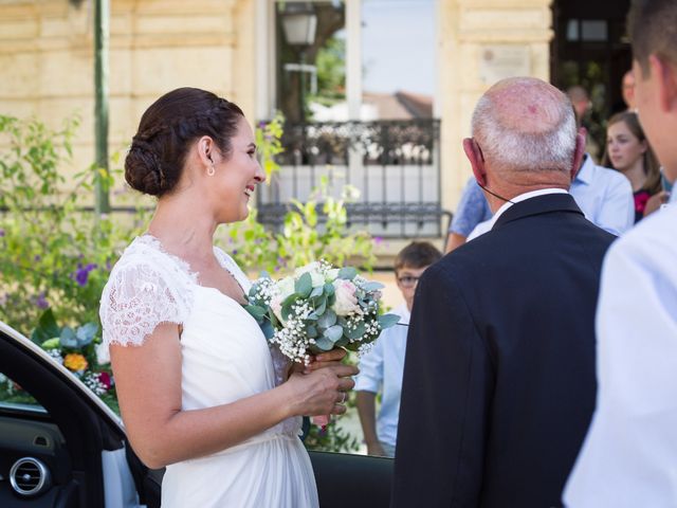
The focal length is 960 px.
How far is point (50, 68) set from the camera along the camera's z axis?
1157 cm

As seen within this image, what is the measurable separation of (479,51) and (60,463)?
877 centimetres

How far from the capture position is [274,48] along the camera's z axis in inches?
473

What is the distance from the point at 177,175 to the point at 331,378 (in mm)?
669

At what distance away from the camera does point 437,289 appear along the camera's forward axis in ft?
6.17

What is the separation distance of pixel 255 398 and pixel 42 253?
4.64m

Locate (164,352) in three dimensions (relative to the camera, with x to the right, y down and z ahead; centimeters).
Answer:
(-41, 23, 228)

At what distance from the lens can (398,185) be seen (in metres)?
11.7

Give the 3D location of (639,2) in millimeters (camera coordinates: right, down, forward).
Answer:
(423, -353, 1351)

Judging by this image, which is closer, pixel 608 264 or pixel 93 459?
pixel 608 264

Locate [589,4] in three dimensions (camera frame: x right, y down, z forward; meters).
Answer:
(3.81, -3.78, 14.56)

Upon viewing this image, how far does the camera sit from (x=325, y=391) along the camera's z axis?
8.05ft

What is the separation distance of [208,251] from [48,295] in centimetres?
395

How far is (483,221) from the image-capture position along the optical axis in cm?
491

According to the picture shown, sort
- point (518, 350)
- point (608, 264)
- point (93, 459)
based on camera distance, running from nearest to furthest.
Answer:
1. point (608, 264)
2. point (518, 350)
3. point (93, 459)

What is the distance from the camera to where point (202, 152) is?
2502mm

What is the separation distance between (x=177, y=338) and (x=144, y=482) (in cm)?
83

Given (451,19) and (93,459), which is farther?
(451,19)

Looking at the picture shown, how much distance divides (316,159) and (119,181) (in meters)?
3.09

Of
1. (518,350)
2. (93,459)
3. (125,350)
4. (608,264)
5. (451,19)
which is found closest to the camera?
(608,264)

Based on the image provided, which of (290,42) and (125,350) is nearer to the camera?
(125,350)

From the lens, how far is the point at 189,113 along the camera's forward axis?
2502 millimetres

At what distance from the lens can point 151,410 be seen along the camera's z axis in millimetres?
2258
